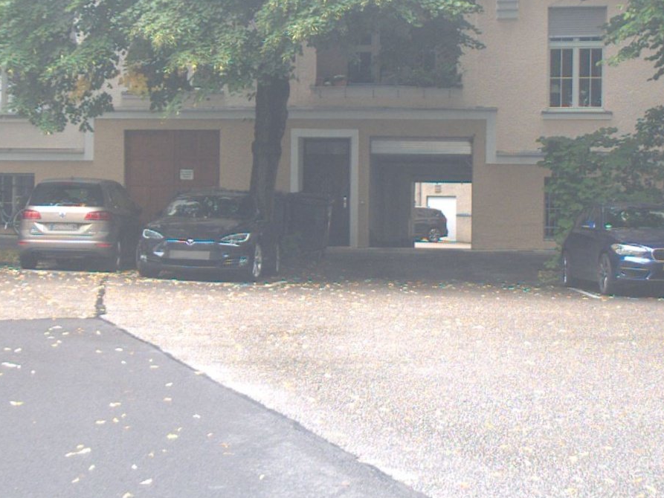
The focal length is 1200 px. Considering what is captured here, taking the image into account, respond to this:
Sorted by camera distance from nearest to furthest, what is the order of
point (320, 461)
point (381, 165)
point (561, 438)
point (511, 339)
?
point (320, 461) → point (561, 438) → point (511, 339) → point (381, 165)

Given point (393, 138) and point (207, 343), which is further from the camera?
point (393, 138)

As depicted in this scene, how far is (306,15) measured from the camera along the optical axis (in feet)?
54.5

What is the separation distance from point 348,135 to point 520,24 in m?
4.82

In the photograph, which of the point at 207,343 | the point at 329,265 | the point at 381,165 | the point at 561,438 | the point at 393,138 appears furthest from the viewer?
the point at 381,165

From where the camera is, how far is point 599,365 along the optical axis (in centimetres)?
1024

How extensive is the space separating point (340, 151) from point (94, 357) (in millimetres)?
21559

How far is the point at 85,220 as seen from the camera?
20.0 metres

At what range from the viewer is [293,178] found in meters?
29.4

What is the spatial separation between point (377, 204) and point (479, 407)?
25.3m

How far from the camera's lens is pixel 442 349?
36.0 feet

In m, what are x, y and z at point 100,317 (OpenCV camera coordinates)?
(-2.55, 0.71, 13.10)

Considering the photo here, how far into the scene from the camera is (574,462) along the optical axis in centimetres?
674

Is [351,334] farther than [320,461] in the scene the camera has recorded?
Yes

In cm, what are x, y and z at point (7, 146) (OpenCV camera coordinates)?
(-829, -248, 3010)

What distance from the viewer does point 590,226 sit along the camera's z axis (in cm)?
1951

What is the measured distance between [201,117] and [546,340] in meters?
19.0

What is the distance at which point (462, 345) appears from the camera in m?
11.3

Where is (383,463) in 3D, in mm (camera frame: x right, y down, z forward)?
(274, 1106, 6629)

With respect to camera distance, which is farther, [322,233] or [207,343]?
[322,233]

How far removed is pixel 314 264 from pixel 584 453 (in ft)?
56.1

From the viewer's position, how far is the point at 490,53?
28972 mm

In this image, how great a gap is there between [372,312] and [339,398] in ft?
18.8
